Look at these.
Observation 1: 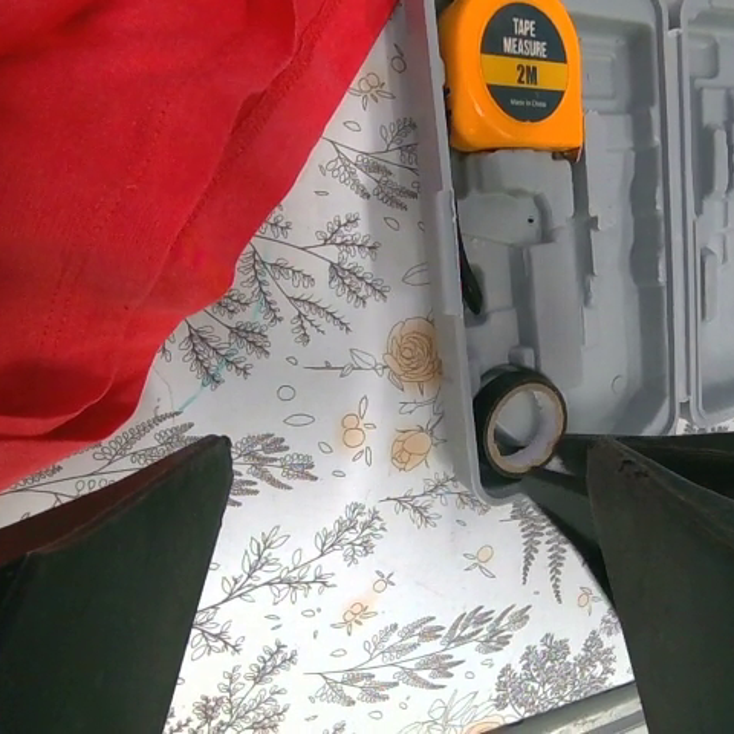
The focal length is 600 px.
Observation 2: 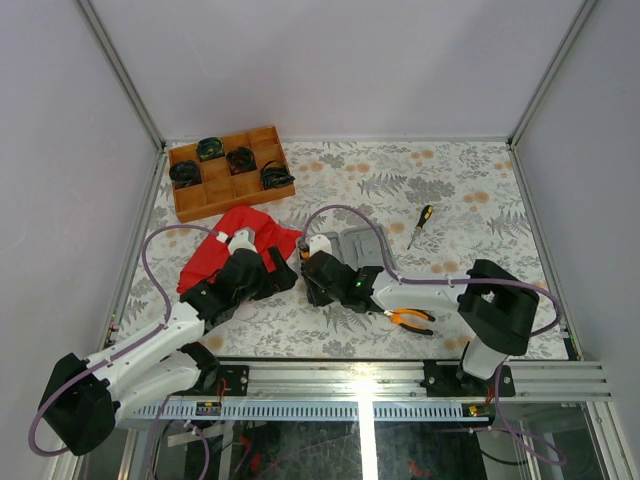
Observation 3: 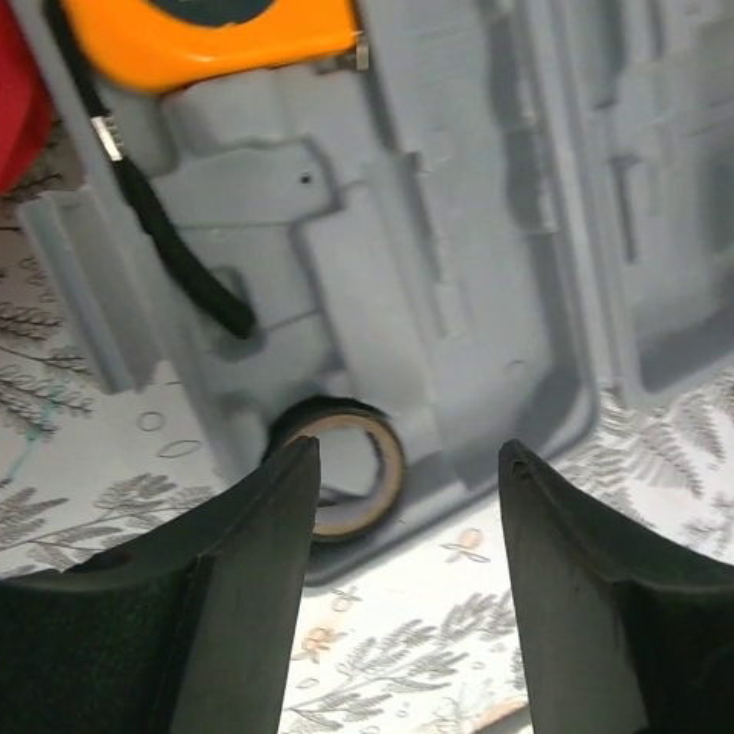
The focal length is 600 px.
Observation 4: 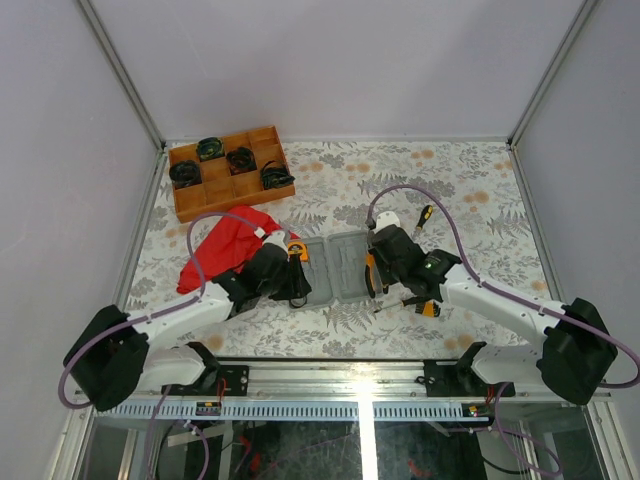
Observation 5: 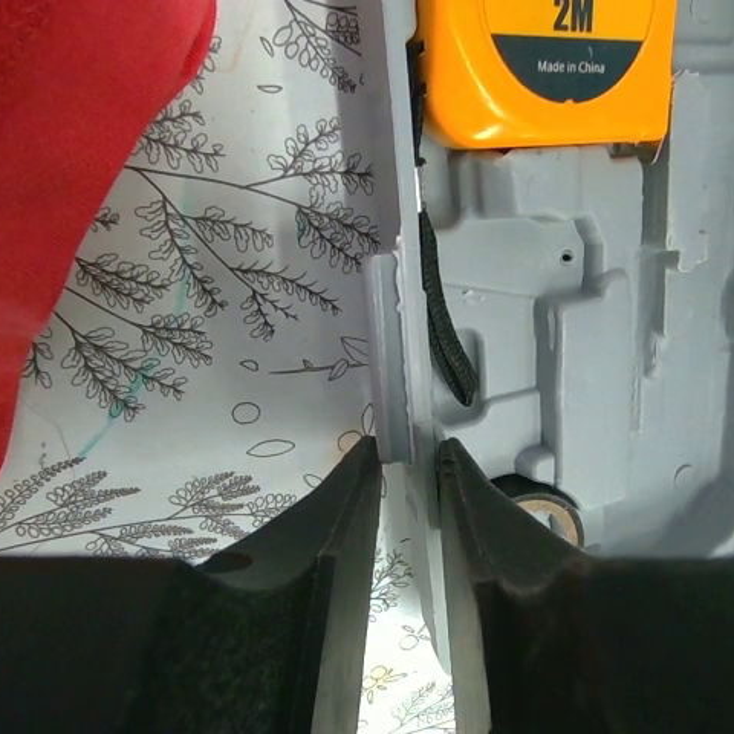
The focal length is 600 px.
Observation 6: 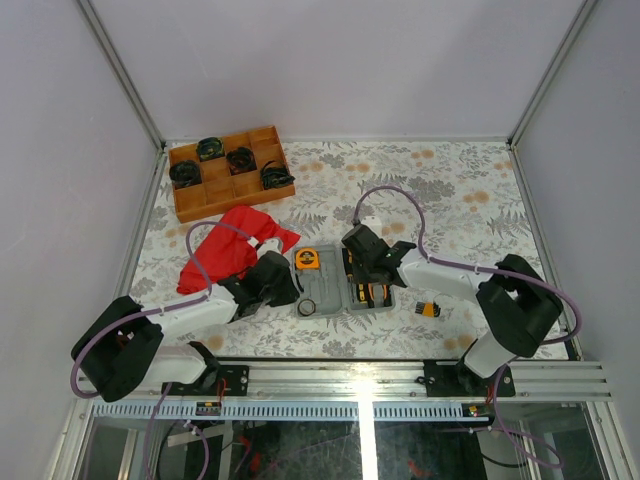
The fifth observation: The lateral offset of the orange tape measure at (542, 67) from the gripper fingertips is 0.03m right.
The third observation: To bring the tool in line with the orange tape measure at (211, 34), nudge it left.
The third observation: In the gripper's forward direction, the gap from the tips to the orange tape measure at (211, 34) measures 0.06m.
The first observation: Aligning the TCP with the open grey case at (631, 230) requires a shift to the right.
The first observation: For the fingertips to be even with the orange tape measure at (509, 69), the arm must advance 0.14m.
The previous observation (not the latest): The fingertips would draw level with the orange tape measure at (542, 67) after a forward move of 0.04m.
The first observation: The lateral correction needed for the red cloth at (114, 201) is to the left.
